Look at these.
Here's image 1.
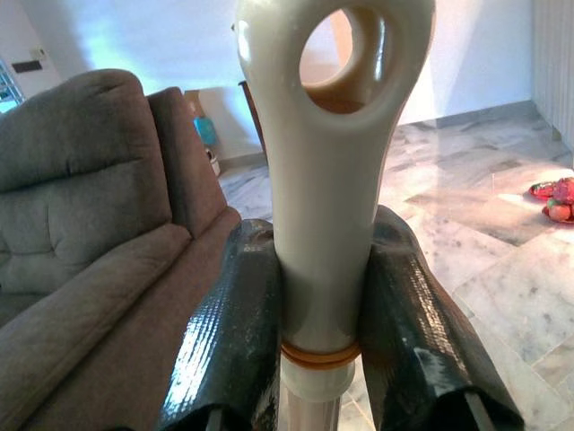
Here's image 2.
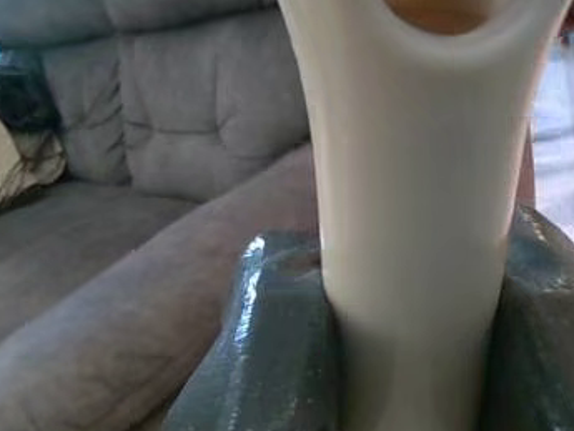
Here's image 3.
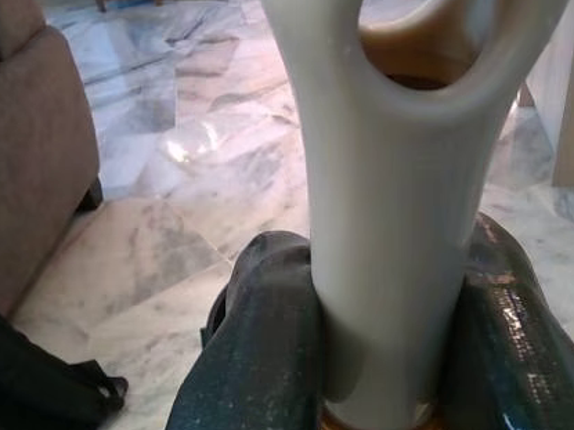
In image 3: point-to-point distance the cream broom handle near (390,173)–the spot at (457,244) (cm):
1.4
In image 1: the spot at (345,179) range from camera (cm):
6.3
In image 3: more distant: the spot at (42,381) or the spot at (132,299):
spot at (132,299)
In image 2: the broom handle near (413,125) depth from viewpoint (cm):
6.0
